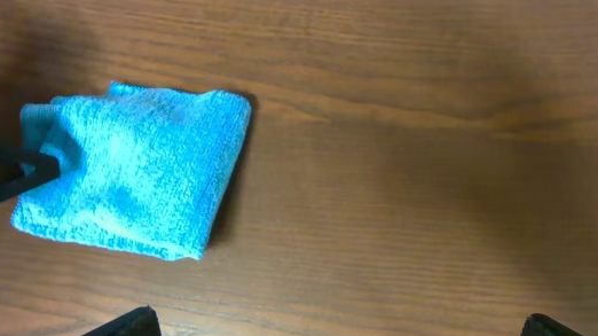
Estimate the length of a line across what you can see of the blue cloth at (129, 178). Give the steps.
True span ≈ 13.2 cm
Edges: (123, 250), (137, 87)
Apparent span = √((137 - 123)² + (250 - 87)²) = 164 px
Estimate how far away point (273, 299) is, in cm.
28.7
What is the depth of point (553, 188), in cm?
31.2
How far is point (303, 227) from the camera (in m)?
0.300
